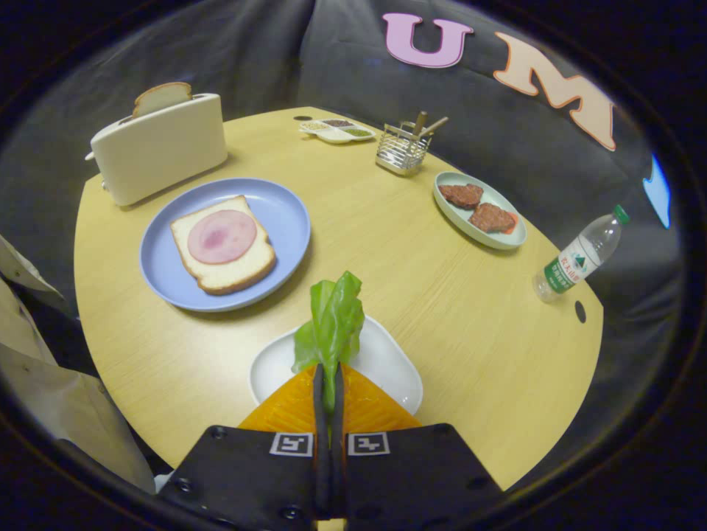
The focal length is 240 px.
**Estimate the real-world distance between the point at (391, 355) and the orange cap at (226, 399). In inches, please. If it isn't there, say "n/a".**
n/a

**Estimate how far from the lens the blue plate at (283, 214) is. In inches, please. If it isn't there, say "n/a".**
11.6

